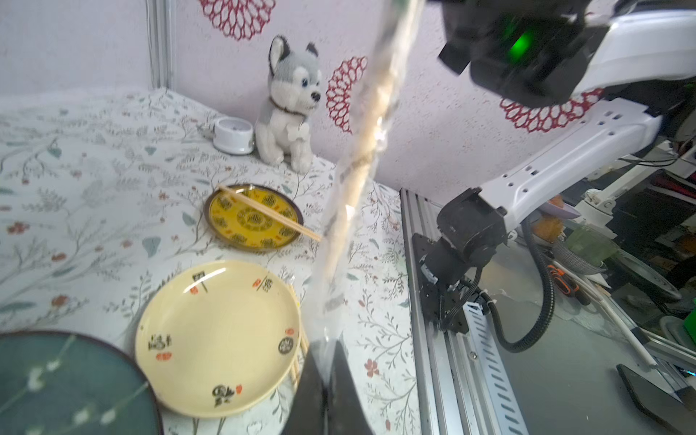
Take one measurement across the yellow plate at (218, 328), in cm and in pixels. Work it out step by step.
True span ≈ 15.1 cm
Edges: (182, 272), (258, 402)
Span in pixels = √((258 − 182)² + (402 − 272)²) = 151 px
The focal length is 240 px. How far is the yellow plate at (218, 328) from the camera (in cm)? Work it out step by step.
Depth = focal length × true span ÷ span in pixels = 240 × 15.1 ÷ 151 = 24.0 cm
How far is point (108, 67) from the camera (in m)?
0.549
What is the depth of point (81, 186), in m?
0.336
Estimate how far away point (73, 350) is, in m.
0.185
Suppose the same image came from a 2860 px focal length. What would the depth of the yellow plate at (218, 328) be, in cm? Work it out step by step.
Depth = focal length × true span ÷ span in pixels = 2860 × 15.1 ÷ 151 = 286.0 cm
